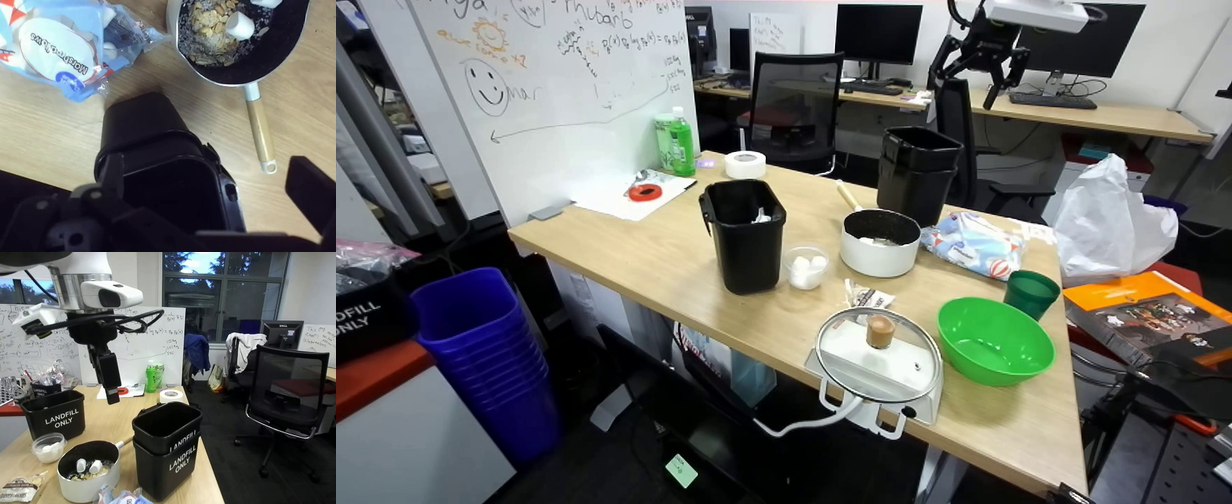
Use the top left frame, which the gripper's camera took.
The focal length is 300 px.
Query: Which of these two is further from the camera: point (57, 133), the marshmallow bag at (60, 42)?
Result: point (57, 133)
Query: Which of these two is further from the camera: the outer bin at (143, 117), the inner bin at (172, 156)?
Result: the outer bin
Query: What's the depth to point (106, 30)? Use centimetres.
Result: ~41 cm
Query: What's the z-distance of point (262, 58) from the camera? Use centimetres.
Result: ~44 cm
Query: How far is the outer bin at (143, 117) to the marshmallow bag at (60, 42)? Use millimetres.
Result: ~129 mm
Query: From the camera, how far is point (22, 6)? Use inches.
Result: ~13 in
